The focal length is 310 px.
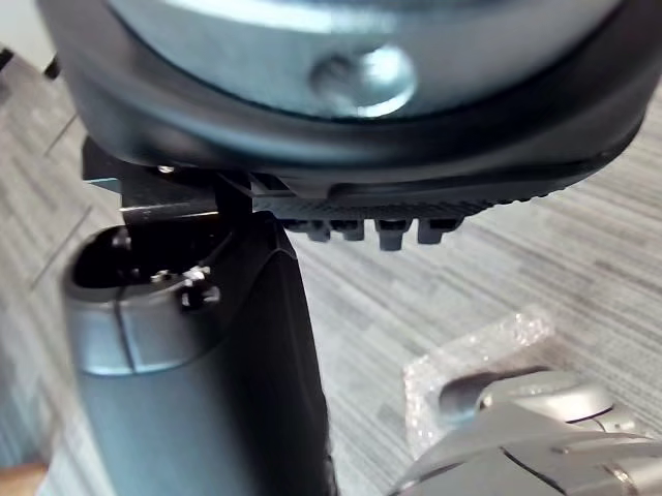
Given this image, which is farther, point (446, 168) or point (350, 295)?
point (350, 295)

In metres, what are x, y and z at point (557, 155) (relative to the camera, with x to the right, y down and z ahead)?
(0.045, -0.020, 0.064)

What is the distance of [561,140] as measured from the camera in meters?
0.06

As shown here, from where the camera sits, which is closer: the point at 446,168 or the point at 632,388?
the point at 446,168

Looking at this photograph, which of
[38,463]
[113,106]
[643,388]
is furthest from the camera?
[38,463]

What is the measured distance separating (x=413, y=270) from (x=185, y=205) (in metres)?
0.61

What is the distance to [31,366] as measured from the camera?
3.395ft

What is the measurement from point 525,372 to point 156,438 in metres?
0.62

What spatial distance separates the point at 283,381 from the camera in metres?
0.07

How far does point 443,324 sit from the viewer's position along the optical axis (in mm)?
599

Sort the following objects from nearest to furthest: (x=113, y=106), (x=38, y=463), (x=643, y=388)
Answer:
(x=113, y=106) < (x=643, y=388) < (x=38, y=463)

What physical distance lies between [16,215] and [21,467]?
0.89 meters

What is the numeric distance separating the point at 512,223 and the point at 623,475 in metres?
0.46

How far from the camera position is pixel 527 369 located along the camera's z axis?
1.754ft

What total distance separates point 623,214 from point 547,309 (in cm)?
20.1

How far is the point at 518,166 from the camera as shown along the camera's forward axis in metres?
0.07

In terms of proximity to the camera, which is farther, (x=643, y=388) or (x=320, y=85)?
(x=643, y=388)

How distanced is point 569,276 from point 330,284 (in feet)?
1.46

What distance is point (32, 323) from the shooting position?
105.5cm

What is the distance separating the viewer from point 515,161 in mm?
63

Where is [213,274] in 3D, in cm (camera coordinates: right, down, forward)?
(-2.0, 0.4, 5.1)

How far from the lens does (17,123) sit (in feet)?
4.03

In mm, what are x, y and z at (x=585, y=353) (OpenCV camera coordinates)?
(408, 167, 509)
